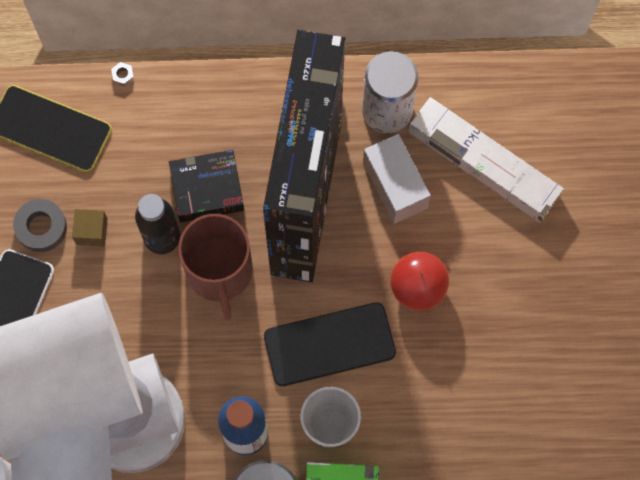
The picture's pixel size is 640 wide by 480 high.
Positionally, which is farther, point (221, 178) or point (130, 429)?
point (221, 178)

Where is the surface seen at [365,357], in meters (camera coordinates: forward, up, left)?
(1.898, -0.145, -0.056)

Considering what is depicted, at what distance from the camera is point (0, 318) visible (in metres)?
1.91

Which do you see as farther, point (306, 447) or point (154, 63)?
point (154, 63)

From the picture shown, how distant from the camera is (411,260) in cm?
187.6

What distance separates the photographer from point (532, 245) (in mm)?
1945

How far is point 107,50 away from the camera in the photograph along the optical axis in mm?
2708

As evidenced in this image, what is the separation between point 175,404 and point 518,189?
0.50 metres

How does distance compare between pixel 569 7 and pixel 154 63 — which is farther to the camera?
pixel 569 7

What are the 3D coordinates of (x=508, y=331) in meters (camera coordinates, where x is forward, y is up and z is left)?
(1.915, -0.114, -0.235)

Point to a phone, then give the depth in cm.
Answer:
(52,129), 197.6 cm

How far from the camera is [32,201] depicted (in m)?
1.94

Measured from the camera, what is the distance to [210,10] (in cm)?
256.4

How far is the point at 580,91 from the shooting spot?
2.00 m

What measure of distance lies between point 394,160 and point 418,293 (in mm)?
174

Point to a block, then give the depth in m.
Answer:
[89, 227], 1.912 m

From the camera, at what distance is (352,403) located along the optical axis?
5.961 ft

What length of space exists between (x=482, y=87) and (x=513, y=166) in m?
0.13

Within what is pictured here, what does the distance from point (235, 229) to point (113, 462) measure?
31.6 cm
